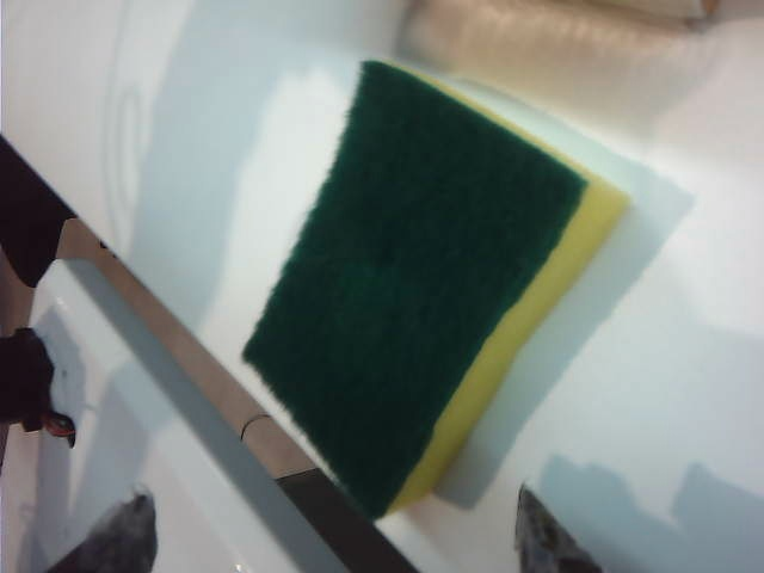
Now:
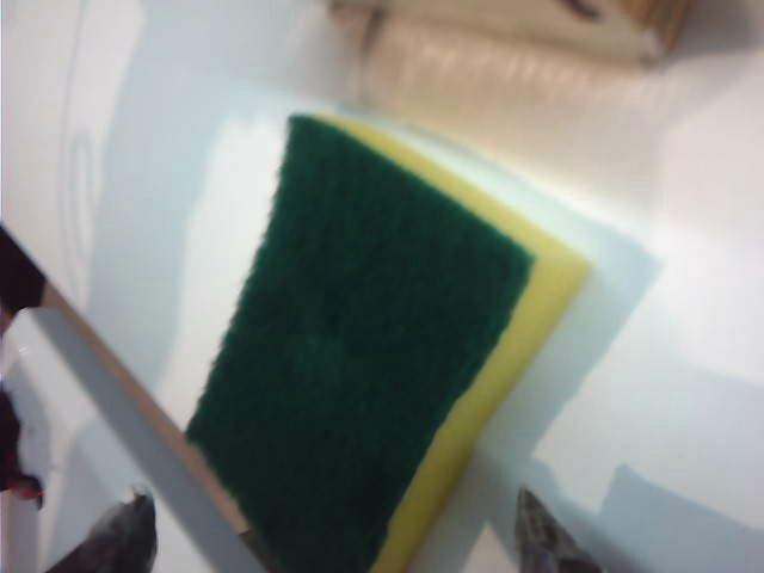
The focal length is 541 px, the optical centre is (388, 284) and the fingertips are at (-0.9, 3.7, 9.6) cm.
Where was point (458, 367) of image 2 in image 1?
[512, 280]
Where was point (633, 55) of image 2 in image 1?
[679, 15]
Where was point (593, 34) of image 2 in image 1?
out of view
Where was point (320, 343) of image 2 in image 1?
[376, 268]
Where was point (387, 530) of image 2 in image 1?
[430, 437]
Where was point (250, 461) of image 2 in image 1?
[304, 374]
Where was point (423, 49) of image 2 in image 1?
[481, 11]
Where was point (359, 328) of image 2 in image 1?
[418, 253]
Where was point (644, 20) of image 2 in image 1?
out of view
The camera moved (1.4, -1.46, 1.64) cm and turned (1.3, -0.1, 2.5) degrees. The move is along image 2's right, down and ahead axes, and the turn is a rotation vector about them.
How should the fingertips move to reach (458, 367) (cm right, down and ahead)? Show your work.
Same point in image 1: (512, 280)
Lens distortion: small
Without the rotation = (512, 280) rotated by (-1.3, 0.1, -2.5) degrees = (513, 287)
Disparity in y = 287 − 367 = -80 px
Pixels from centre = 287 − 284 = 3 px
Depth = (focal length × move down − pixels from centre × move ahead) ÷ disparity = (541 × (-1.46) − 3 × 1.64) ÷ (-80) = (-789.86 − 4.92) ÷ (-80) = -794.78 ÷ (-80) = 9.9 cm
Right of the camera = (x − centre x) × depth ÷ focal length = (458 − 388) × 9.9 ÷ 541 = 1.3 cm
Down from the camera = (y − centre y) × depth ÷ focal length = (367 − 284) × 9.9 ÷ 541 = 1.5 cm
From the fingertips = (right, down, depth) − fingertips = (1.3, 1.5, 9.9) − (-0.9, 3.7, 9.6) = (2.2, -2.2, 0.3) cm
If I closed now, would that point be between the fingertips? no
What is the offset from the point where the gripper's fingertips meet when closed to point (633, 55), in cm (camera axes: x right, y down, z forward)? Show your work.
Same point in image 1: (679, 15)
Lens distortion: small
Without the rotation = (679, 15) rotated by (-1.3, 0.1, -2.5) degrees = (665, 18)
Disparity in y = 18 − 55 = -37 px
Pixels from centre = 18 − 284 = -266 px
Depth = (focal length × move down − pixels from centre × move ahead) ÷ disparity = (541 × (-1.46) − (-266) × 1.64) ÷ (-37) = (-789.86 − (-436.24)) ÷ (-37) = -353.62 ÷ (-37) = 9.6 cm
Right of the camera = (x − centre x) × depth ÷ focal length = (633 − 388) × 9.6 ÷ 541 = 4.3 cm
Down from the camera = (y − centre y) × depth ÷ focal length = (55 − 284) × 9.6 ÷ 541 = -4.1 cm
From the fingertips = (right, down, depth) − fingertips = (4.3, -4.1, 9.6) − (-0.9, 3.7, 9.6) = (5.2, -7.8, 0.0) cm
If I closed now, would that point be between the fingertips? no
